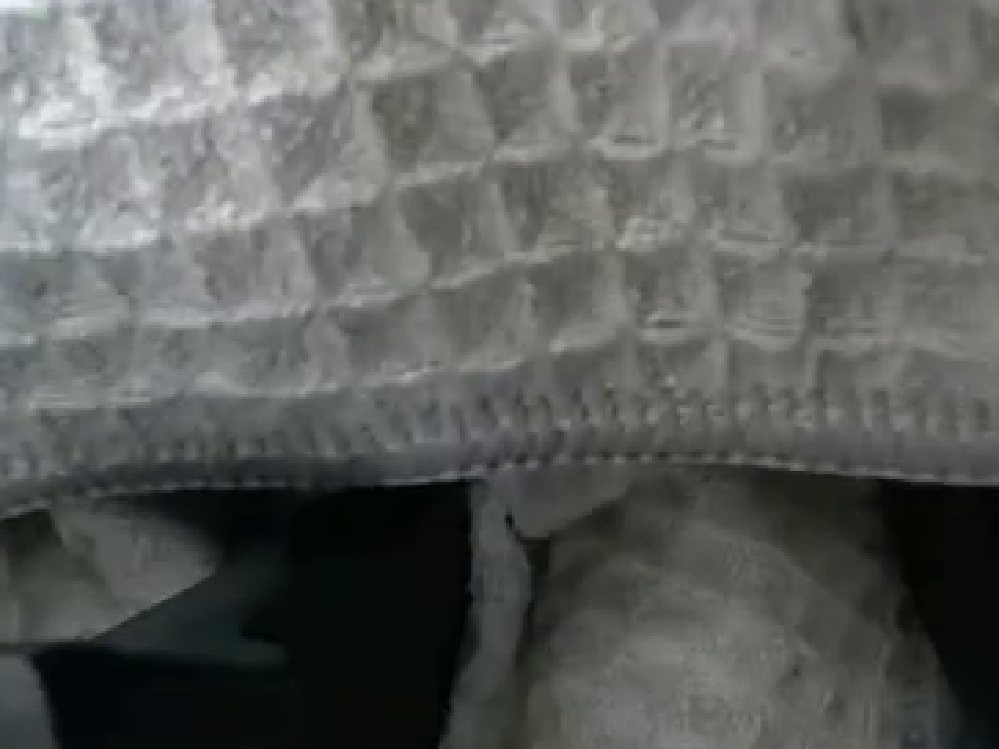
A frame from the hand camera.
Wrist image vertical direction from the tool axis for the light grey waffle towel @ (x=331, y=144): Up.
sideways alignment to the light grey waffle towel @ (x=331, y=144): Left: 2.9 centimetres.
